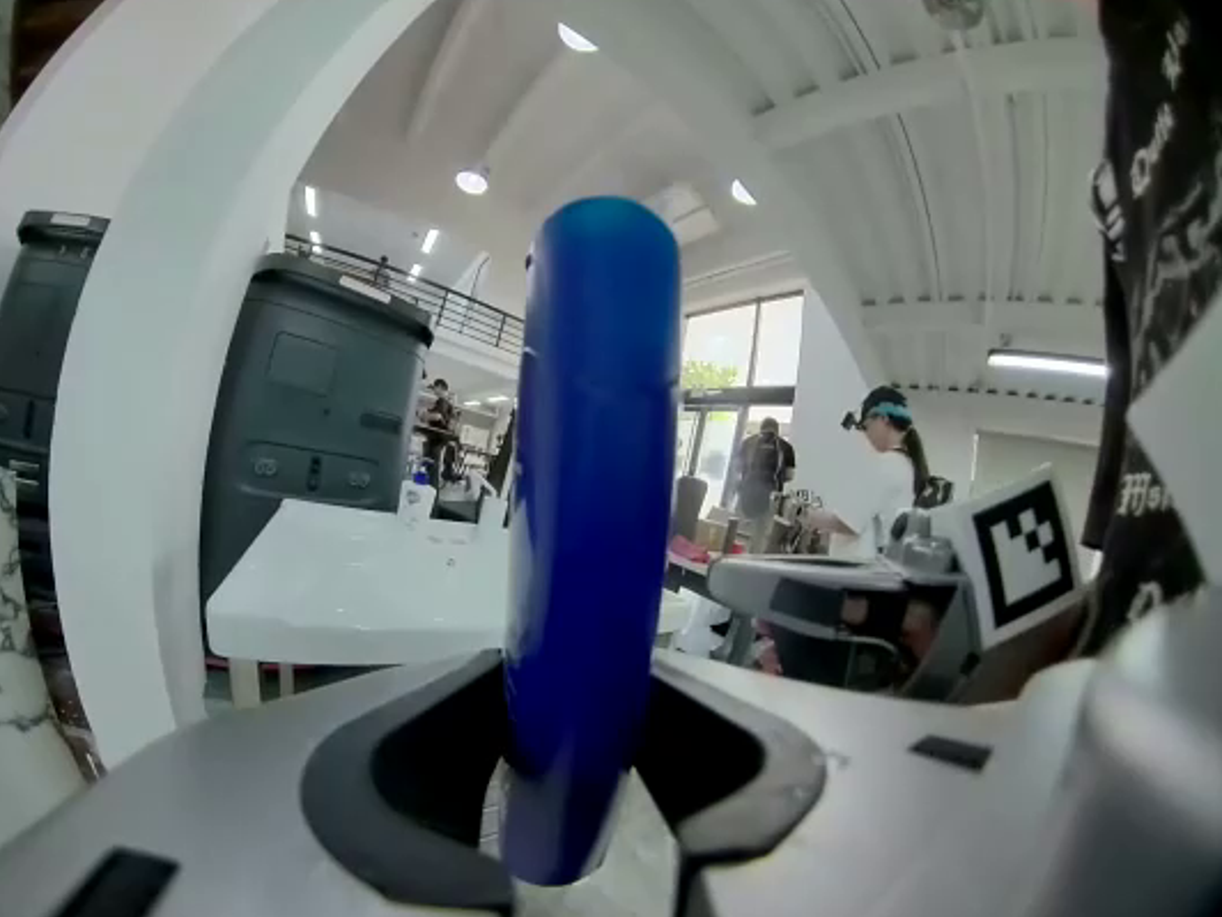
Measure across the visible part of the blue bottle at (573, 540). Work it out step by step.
True span ≈ 3.1 cm
Edges: (511, 536), (665, 547)
Span in the image = √((665 - 511)² + (547 - 536)²) = 154 px
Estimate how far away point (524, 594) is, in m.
0.069
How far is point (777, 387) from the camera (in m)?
4.739
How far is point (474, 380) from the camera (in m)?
6.379
